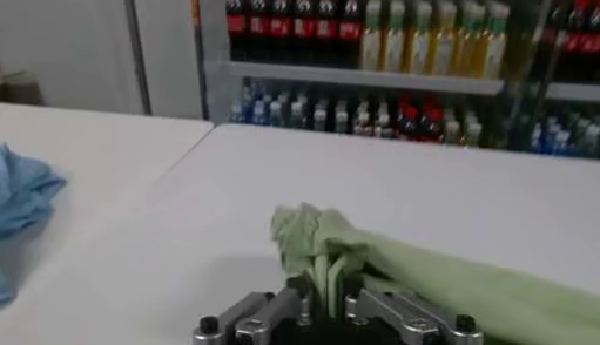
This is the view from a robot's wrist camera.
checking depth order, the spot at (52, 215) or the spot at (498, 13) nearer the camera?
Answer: spot at (52, 215)
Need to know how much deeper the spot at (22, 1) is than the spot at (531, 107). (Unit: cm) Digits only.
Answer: 88
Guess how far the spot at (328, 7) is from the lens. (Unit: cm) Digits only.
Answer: 118
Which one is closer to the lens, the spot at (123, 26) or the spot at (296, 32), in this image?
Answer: spot at (296, 32)
